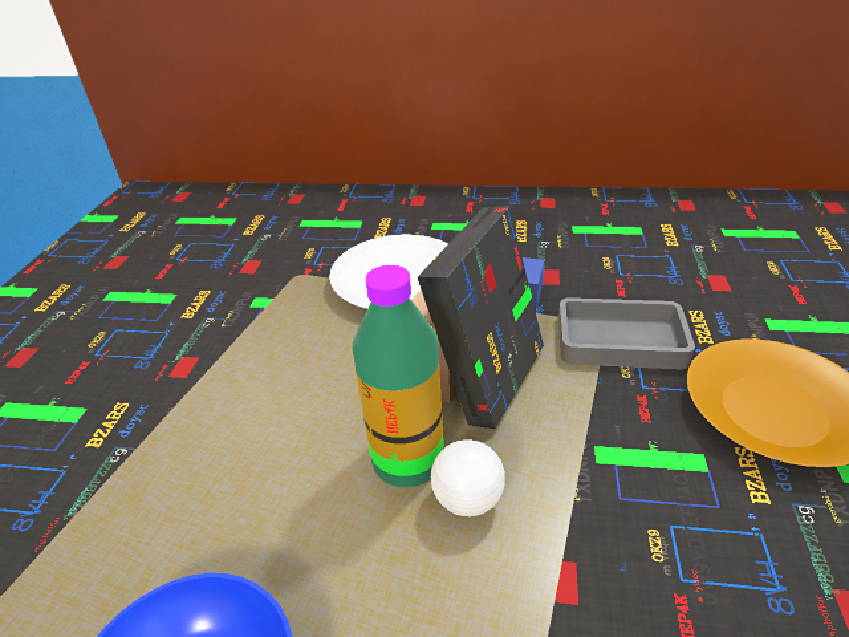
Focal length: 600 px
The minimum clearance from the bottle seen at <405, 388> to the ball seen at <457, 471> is 0.7 cm.
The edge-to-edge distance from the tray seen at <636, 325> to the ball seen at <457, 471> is 15.9 cm.
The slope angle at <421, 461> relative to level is 90°.
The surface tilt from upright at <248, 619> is 44°.
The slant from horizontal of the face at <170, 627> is 43°.
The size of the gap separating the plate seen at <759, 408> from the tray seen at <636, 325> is 0.6 cm.
